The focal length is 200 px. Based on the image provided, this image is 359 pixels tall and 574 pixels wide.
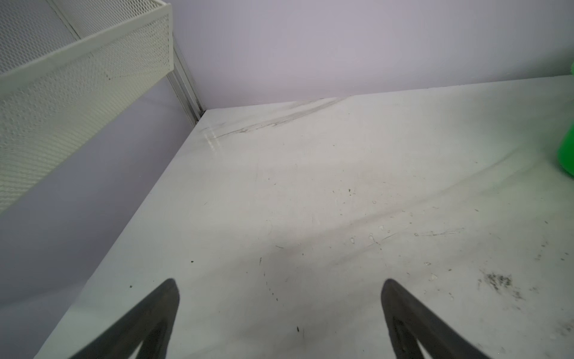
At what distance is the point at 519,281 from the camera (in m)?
0.16

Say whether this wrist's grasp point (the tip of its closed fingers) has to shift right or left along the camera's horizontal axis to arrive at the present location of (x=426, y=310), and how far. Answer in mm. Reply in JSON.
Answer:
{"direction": "right", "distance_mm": 53}

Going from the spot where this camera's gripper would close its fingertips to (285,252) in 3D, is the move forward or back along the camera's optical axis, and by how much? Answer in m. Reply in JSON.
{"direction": "forward", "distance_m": 0.118}

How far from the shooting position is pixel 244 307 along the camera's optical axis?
0.608ft

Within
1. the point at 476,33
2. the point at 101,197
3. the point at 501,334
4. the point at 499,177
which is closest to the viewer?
the point at 501,334

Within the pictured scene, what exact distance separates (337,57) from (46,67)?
0.37 meters

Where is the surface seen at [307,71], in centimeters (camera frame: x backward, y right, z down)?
(-38.9, 4.9, -18.9)

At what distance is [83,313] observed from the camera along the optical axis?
211 millimetres

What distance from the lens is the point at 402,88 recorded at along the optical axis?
382mm

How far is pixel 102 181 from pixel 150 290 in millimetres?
175

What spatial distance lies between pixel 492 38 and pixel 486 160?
0.714 feet

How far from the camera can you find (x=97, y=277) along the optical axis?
237 mm

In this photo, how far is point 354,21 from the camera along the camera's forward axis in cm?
32.6

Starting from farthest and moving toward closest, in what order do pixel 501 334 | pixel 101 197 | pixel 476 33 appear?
pixel 476 33 → pixel 101 197 → pixel 501 334

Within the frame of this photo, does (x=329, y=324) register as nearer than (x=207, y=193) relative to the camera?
Yes

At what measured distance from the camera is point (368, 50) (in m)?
0.35

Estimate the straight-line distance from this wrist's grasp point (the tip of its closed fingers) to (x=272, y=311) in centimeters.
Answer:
10.5

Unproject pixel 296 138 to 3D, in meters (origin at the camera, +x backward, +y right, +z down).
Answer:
(-0.335, 0.023, -0.059)

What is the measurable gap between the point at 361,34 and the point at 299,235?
32.5 cm

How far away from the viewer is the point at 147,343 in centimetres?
7.8

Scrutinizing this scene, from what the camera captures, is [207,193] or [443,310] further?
[207,193]

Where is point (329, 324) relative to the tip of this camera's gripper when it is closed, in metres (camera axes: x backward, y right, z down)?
(-0.071, 0.040, 0.062)

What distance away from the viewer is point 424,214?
0.21 m

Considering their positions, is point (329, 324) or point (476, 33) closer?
point (329, 324)

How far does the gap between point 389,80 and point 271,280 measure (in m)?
0.38

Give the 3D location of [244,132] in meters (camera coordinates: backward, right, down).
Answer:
(-0.378, -0.070, -0.077)

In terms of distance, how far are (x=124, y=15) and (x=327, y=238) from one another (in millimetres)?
309
